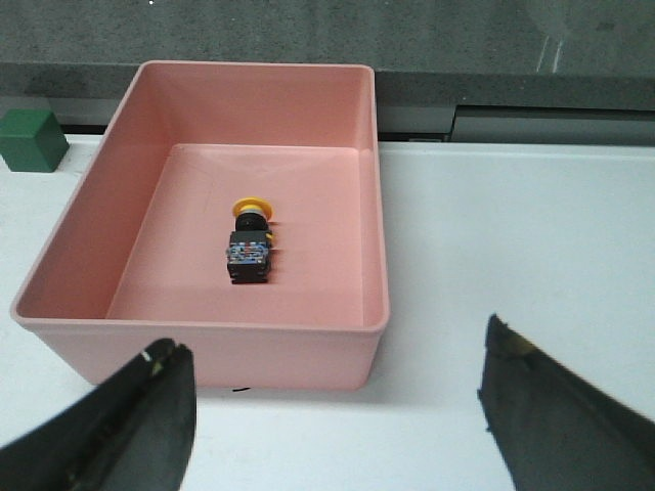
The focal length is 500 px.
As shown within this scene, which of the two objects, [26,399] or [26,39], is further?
[26,39]

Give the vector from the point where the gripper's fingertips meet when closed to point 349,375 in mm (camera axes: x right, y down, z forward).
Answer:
(15, 71, 247)

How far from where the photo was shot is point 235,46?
22.26 inches

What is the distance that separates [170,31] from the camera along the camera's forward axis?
58.6 centimetres

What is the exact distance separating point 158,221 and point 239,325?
235 mm

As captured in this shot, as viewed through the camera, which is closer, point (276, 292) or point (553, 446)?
point (553, 446)

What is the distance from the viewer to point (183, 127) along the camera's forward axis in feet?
1.881

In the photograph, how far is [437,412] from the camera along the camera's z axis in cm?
37.8

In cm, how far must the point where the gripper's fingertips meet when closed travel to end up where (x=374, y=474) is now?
26.9

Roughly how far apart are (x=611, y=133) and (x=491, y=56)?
17.4cm

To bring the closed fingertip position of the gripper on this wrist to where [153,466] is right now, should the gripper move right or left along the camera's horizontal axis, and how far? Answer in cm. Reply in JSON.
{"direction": "left", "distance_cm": 3.5}

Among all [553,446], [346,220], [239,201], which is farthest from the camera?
[346,220]

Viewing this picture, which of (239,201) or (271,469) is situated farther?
(239,201)

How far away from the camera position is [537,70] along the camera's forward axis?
0.536m

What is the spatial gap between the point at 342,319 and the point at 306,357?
0.096 meters

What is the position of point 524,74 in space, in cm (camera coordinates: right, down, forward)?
(20.9, -16.7, 53.2)

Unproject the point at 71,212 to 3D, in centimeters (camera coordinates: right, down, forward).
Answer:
(-19.1, -1.6, 38.2)

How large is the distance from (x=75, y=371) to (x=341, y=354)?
220mm

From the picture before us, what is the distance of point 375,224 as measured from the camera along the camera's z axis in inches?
15.18

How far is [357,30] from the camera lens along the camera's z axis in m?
0.597

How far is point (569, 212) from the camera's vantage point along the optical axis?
523mm

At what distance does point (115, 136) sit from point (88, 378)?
0.683ft

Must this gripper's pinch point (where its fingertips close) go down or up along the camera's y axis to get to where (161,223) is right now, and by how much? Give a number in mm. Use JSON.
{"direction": "up", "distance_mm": 42}

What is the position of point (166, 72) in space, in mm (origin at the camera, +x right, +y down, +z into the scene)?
(-164, -167, 525)

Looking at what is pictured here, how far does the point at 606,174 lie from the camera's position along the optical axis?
56.3 cm

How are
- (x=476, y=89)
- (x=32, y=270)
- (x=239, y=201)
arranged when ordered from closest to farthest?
(x=32, y=270), (x=239, y=201), (x=476, y=89)

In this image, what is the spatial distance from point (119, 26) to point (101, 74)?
0.285ft
